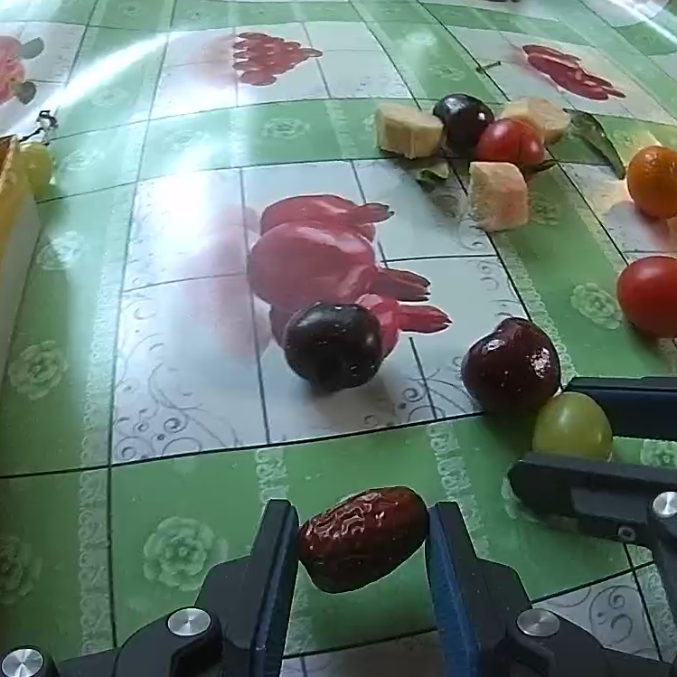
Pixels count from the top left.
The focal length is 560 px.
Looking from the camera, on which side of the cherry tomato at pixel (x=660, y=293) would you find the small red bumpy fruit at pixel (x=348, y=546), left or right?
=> left
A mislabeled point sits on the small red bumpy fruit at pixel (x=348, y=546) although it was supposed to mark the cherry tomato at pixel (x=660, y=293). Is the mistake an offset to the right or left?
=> left
